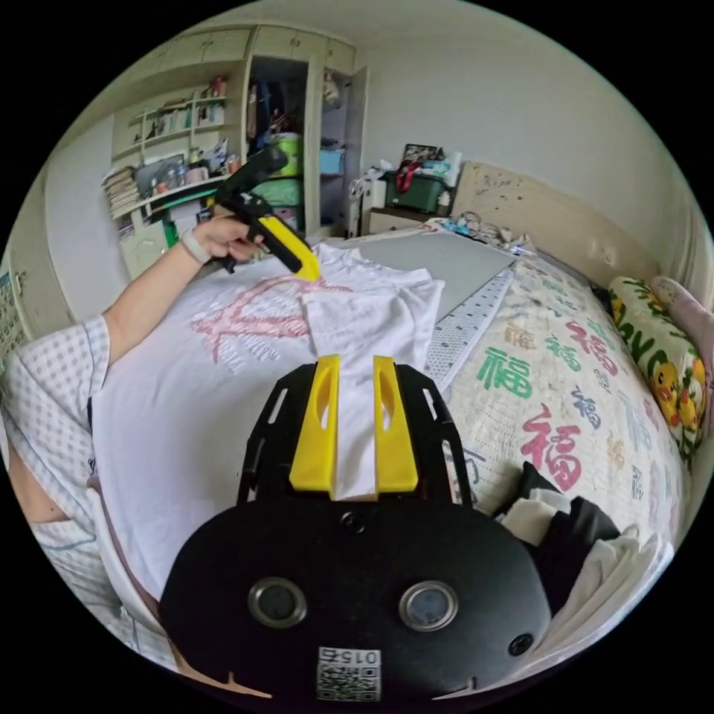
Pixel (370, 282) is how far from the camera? I'd say 50.4 centimetres.
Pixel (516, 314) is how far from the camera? I'd say 48.3 centimetres.
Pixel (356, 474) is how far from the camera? I'd say 20.2 centimetres.
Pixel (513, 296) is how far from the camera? I'd say 56.6 centimetres.
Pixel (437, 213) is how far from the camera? I'd say 169.2 centimetres.
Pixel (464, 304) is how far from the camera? I'd say 48.2 centimetres.
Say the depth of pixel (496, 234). That's 127.0 centimetres.
